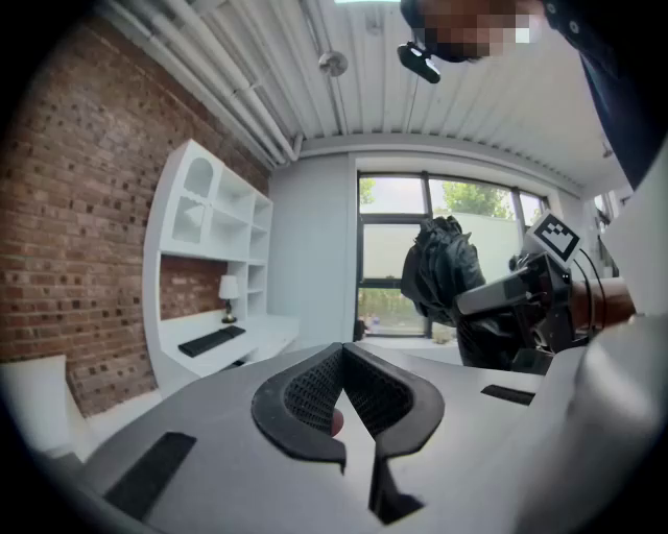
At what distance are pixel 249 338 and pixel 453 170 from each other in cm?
292.0

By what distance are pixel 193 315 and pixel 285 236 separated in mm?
1215

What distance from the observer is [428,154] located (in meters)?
1.59

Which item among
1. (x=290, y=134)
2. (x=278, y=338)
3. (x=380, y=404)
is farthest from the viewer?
(x=290, y=134)

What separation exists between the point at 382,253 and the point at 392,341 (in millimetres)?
1093

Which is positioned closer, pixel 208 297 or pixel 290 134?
pixel 208 297

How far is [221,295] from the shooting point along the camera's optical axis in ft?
3.50

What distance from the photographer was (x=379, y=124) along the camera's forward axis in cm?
149.3

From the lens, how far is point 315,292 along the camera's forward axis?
1689 millimetres

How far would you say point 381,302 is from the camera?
1.93 metres

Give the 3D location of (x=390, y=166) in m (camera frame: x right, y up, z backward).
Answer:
(0.695, 1.334, -1.847)

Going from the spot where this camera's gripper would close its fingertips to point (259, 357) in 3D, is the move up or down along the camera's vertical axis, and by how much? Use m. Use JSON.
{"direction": "down", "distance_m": 0.495}

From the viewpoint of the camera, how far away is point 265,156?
1688mm

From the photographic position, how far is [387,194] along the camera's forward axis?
1976 mm

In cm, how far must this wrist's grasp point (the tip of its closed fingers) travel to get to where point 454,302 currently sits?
13.4

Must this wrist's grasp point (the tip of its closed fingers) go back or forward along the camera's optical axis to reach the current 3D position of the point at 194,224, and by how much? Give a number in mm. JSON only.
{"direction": "forward", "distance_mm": 605}

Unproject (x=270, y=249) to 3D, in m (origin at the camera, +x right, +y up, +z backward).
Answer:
(-0.793, 0.196, -1.769)

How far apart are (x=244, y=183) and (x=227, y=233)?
0.46 meters

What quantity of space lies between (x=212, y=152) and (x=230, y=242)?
828 mm

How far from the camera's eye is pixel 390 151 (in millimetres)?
1681

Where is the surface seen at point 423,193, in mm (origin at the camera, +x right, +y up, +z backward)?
(1145, 990, -1887)

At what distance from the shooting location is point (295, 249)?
1746 mm

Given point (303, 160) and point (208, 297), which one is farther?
point (303, 160)

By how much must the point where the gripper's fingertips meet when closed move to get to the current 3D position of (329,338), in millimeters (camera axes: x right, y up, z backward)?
(-108, -736, -1532)

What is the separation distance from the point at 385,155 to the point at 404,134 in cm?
38.9

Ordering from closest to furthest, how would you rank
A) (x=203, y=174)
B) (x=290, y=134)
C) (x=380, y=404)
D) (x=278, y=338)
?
(x=380, y=404)
(x=203, y=174)
(x=278, y=338)
(x=290, y=134)
